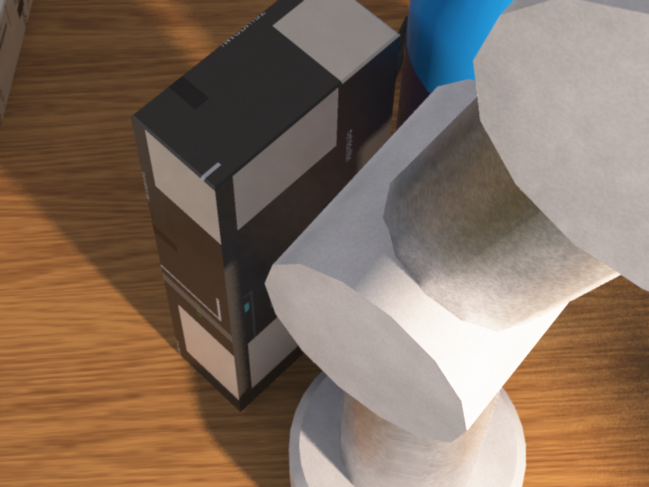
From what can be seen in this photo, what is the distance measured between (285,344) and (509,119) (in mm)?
321

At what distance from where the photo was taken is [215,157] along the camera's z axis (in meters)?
0.41

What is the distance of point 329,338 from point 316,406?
0.501 feet

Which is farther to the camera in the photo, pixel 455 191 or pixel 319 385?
pixel 319 385

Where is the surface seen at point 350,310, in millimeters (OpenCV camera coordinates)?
(7, 18, 355)

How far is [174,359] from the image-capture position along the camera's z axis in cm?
57.6

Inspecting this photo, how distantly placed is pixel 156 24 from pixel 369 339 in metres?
0.34

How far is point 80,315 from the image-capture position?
0.58m

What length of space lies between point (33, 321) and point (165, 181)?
17.7cm

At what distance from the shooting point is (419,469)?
46.6 cm

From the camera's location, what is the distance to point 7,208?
2.001 feet

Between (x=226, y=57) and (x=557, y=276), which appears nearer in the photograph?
(x=557, y=276)

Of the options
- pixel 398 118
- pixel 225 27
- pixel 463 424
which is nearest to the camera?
pixel 463 424

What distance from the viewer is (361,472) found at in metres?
0.49

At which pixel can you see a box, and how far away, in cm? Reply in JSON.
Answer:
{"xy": [258, 172], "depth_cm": 41.9}

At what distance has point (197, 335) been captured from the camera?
532 millimetres

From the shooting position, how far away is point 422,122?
0.38 metres

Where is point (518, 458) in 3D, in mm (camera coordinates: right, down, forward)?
(75, 83, 521)
